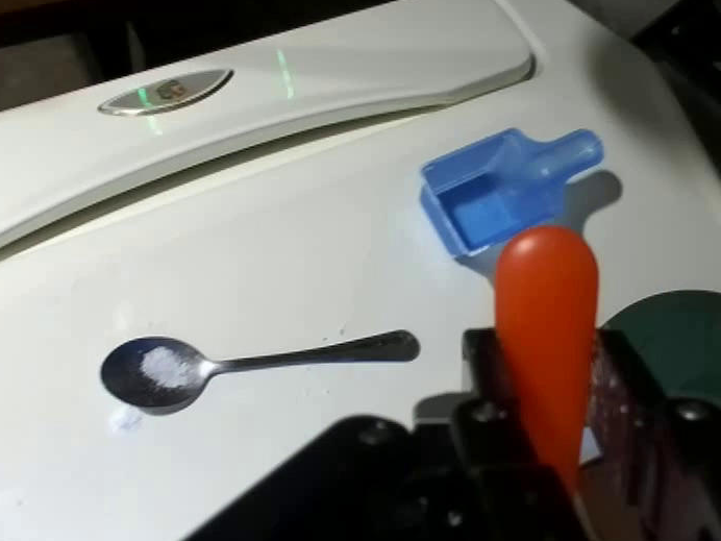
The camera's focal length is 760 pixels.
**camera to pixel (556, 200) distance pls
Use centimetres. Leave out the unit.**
47.5

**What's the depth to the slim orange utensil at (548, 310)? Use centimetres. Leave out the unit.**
15.5

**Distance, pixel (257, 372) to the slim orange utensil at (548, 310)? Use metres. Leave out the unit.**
0.309

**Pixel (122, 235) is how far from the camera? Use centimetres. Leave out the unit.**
45.6

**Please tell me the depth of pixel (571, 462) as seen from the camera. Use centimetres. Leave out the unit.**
16.3

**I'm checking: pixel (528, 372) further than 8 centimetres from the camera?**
Yes

